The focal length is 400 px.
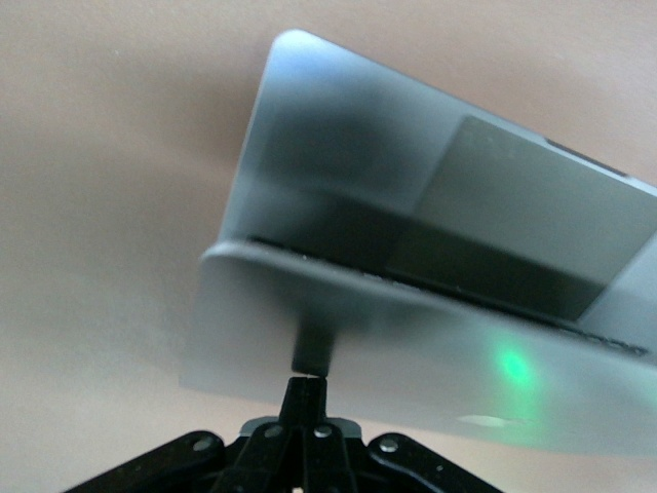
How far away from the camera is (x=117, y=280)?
21.0 centimetres

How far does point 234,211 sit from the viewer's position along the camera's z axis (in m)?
0.19

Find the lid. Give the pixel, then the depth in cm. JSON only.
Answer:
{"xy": [411, 381], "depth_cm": 22.9}

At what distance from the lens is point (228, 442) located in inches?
11.30

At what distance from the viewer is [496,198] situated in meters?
0.20

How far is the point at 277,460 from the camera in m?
0.10

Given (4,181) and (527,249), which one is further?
(527,249)

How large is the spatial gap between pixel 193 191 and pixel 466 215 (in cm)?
13.4

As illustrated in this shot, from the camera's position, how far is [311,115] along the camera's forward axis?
16.9 cm

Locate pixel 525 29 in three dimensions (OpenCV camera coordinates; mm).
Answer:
(79, -90, 161)

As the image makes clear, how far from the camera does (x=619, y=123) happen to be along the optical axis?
0.18 meters

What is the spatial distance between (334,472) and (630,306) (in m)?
0.24

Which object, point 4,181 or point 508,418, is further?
point 508,418

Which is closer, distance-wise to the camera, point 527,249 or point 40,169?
point 40,169

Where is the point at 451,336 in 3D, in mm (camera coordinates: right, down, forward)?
(60, 43, 199)

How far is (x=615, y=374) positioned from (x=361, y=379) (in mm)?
152

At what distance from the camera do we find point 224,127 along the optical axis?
17.2 centimetres

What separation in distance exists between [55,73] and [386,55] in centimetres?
13.2
